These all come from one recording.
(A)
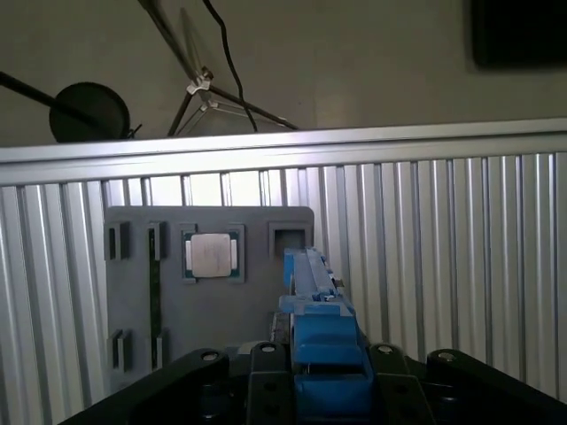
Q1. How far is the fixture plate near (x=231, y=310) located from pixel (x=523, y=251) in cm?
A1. approx. 32.7cm

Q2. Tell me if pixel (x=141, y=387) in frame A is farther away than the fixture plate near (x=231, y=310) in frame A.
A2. no

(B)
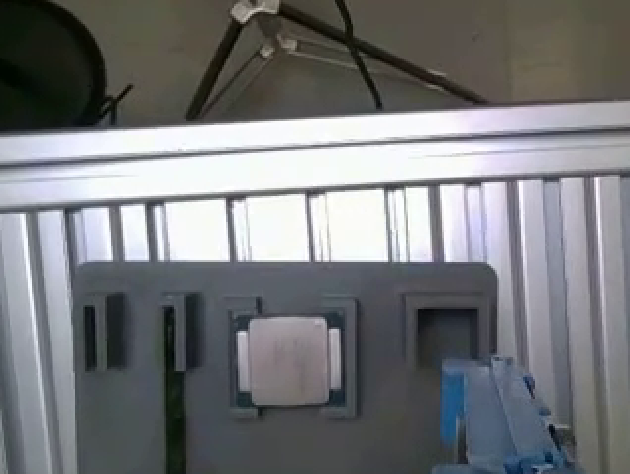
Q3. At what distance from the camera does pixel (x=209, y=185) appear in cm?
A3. approx. 40.3cm

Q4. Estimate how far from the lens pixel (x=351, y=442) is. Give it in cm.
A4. approx. 38.3cm

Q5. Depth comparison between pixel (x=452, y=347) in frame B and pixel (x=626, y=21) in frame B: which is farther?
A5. pixel (x=626, y=21) in frame B

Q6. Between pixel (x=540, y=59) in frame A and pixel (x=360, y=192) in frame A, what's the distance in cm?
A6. approx. 124.2cm

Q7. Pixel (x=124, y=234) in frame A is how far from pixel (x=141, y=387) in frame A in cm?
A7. approx. 26.6cm

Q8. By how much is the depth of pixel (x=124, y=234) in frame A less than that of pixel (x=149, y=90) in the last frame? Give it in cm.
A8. 90.3cm

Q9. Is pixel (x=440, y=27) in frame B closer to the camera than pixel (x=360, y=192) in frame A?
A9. no

